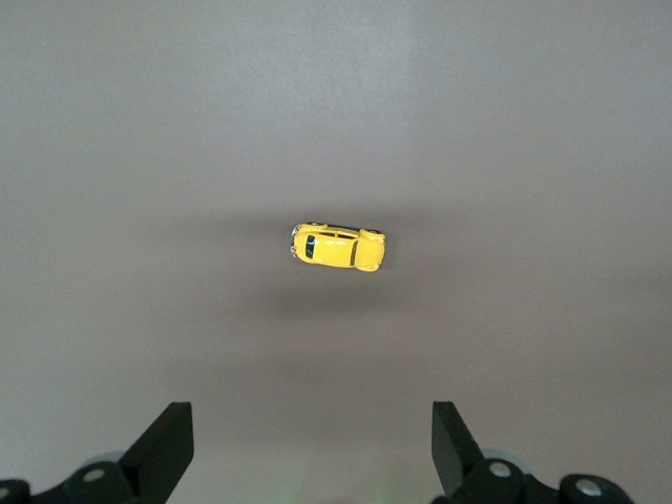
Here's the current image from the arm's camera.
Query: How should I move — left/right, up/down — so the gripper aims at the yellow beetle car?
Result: 0.2 inches to the right and 1.9 inches up, roughly.
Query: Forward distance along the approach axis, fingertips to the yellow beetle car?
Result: 11.5 inches more.
